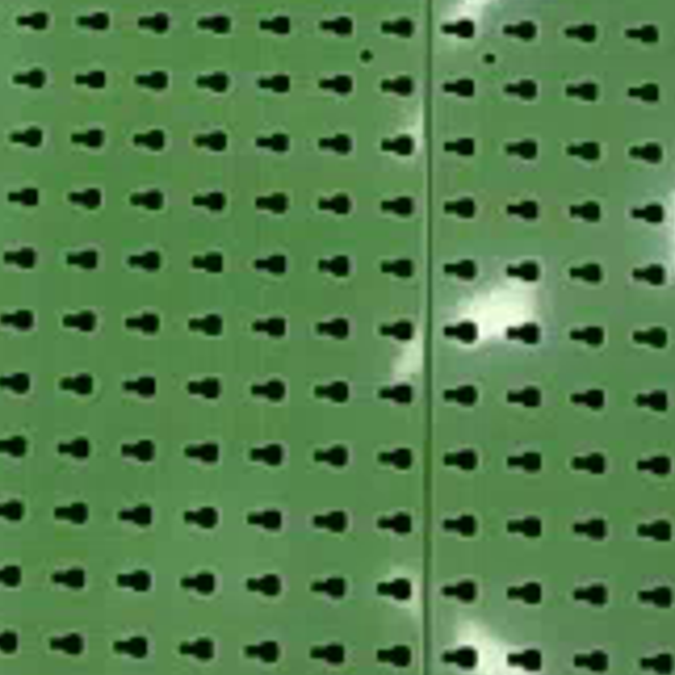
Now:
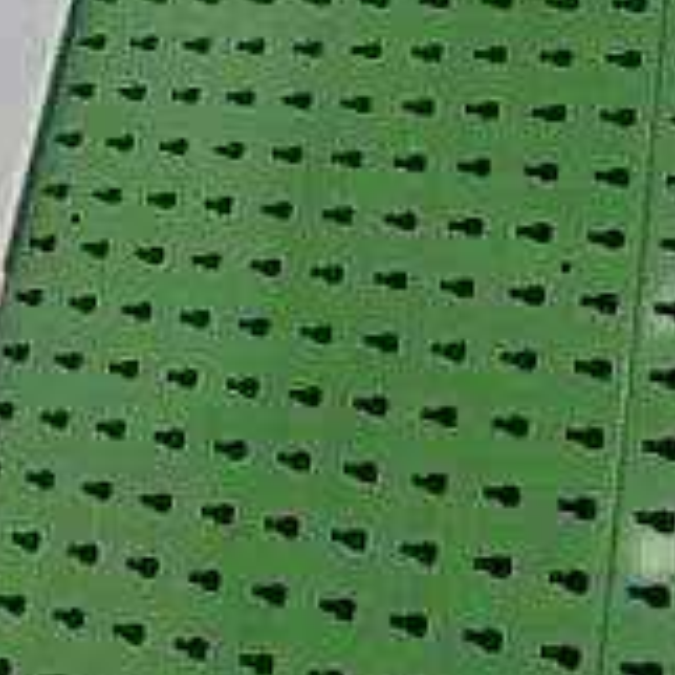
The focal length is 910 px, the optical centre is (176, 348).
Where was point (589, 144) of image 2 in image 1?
out of view
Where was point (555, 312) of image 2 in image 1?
[359, 99]
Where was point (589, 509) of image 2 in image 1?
[403, 268]
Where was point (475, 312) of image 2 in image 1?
[290, 105]
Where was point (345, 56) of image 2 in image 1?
out of view
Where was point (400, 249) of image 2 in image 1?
[215, 52]
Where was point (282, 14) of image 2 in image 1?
out of view
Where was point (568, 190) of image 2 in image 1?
out of view
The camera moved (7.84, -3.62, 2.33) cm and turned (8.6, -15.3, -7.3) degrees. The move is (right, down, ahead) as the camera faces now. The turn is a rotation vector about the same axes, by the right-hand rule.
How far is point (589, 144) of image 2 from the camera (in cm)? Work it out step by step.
Same point in image 1: out of view, so can't triangulate
Estimated depth ≈ 69.1 cm
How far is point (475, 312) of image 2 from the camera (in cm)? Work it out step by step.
Same point in image 1: (290, 105)
Lens distortion: small
With the camera's turn undone = (290, 105) rotated by (-8.6, 15.3, 7.3) degrees = (568, 267)
Shift in x = 568 - 475 = 93 px
Pixels from centre = 568 - 176 = 392 px
Depth = (focal length × move right - pixels from centre × move ahead) / shift = (910 × 7.84 - 392 × 2.33) / 93 = (7134.4 - 913.36) / 93 = 6221.04 / 93 = 66.9 cm
